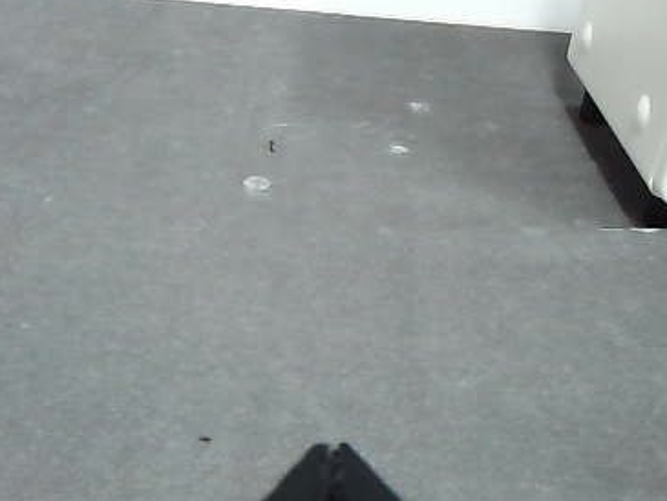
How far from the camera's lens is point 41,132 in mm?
488

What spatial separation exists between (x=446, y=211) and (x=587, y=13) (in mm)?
197

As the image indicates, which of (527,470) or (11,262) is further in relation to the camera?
(11,262)

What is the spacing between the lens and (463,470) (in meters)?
0.28

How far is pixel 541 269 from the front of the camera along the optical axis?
402mm

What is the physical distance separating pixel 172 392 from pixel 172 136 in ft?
0.75

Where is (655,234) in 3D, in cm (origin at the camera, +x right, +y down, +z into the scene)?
(16.9, -0.8, 43.9)

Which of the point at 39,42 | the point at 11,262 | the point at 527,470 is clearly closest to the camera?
the point at 527,470

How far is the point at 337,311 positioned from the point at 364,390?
0.05 meters

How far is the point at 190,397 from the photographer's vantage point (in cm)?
30.6

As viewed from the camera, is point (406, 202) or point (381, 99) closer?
point (406, 202)

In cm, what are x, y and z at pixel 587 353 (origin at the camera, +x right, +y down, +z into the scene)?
(10.7, 4.4, 34.8)

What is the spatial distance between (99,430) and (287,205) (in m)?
0.18

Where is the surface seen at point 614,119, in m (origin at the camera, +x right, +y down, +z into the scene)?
(0.162, -0.075, 0.485)

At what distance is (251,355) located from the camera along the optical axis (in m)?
0.33

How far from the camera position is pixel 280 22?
0.70 m

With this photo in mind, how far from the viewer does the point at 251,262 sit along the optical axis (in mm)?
389

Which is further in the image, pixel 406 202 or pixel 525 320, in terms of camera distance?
pixel 406 202

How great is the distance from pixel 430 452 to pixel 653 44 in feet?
0.87

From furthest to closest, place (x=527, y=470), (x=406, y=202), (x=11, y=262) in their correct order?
(x=406, y=202)
(x=11, y=262)
(x=527, y=470)

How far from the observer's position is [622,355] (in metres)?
0.35

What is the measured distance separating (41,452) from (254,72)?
0.38m

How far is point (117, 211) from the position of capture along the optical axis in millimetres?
419
